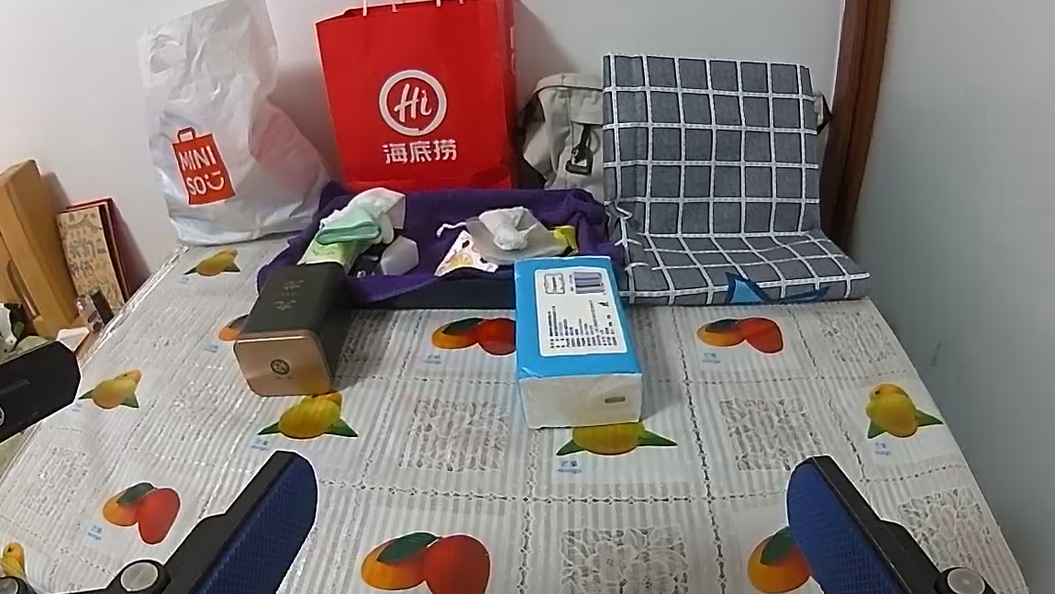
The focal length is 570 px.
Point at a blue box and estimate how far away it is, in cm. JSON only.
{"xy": [579, 375], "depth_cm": 39.4}
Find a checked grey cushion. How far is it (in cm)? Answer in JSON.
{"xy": [712, 171], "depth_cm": 62.9}
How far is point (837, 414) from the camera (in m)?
0.421
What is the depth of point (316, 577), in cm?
31.3
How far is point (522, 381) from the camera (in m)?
0.394
